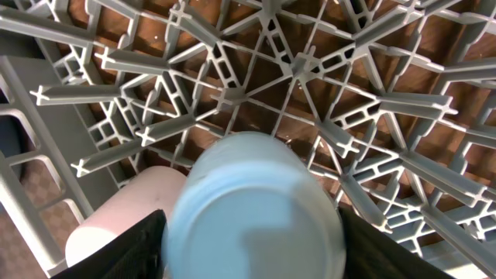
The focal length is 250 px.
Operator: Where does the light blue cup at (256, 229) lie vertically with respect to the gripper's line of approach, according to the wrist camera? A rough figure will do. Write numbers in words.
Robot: Two centimetres up.
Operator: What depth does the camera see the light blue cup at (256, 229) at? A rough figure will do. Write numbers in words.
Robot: Seven centimetres.
